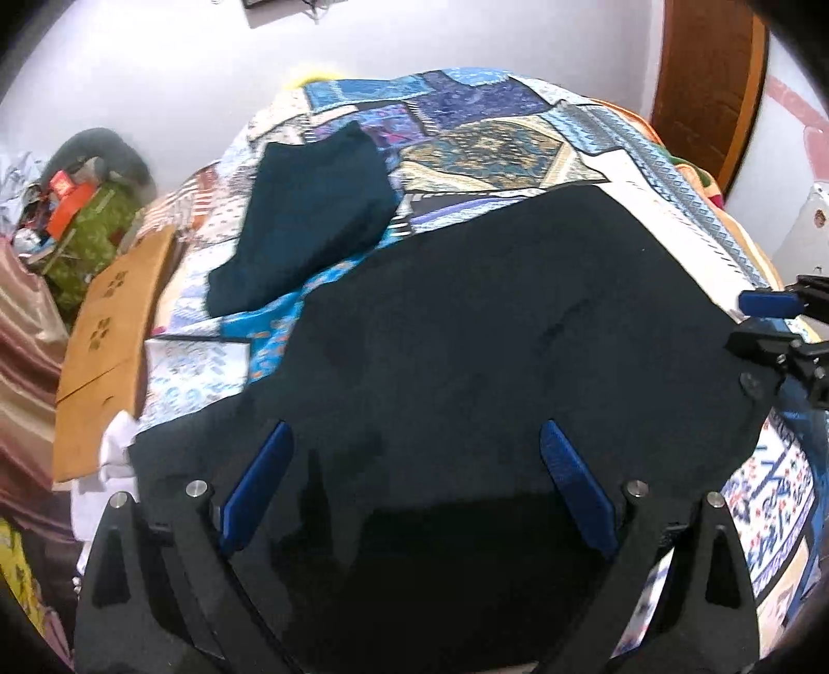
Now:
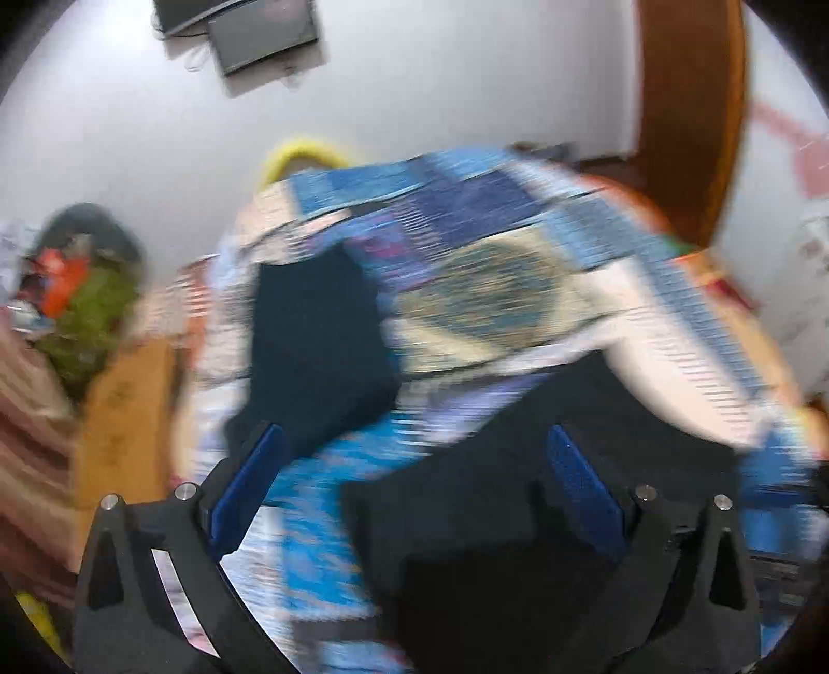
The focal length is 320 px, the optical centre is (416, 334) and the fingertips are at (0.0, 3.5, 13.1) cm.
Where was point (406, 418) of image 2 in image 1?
[399, 224]
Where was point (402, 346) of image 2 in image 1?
[400, 180]
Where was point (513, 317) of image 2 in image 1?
[511, 168]
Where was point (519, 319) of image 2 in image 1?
[517, 171]
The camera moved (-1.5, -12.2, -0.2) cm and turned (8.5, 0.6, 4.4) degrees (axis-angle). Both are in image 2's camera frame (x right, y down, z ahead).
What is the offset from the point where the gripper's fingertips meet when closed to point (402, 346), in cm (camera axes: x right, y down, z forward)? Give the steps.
Match in image 1: (400, 180)
Lens distortion: too large to triangulate
Depth ≈ 32.0 cm
Right of the camera = (x - centre x) * depth / focal length = (402 - 416) * 32.0 / 320 = -1.4 cm
Down from the camera = (y - centre y) * depth / focal length = (346 - 334) * 32.0 / 320 = 1.2 cm
Offset = (right, down, depth) - fingertips = (-1.4, 1.2, 32.0) - (0.0, 3.5, 13.1) = (-1.4, -2.3, 18.9) cm
Between the fingers? no
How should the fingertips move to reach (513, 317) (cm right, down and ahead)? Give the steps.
Match in image 1: (511, 168)
Lens distortion: too large to triangulate
Depth ≈ 32.9 cm
Right of the camera ≈ 10.3 cm
Down from the camera ≈ -1.9 cm
Offset = (right, down, depth) - fingertips = (10.3, -1.9, 32.9) - (0.0, 3.5, 13.1) = (10.3, -5.4, 19.8) cm
Between the fingers? no
